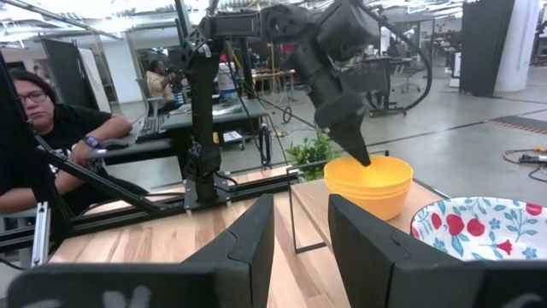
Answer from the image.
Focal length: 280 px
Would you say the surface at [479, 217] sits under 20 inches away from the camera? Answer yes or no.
yes

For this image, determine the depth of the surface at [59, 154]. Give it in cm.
around 64.0 centimeters

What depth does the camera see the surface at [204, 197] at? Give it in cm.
around 74.8 centimeters

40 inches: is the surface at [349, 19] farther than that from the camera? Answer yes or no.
no

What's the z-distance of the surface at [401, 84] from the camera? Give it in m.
around 4.762 meters

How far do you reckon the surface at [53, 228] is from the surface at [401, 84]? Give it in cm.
around 512.0 centimeters

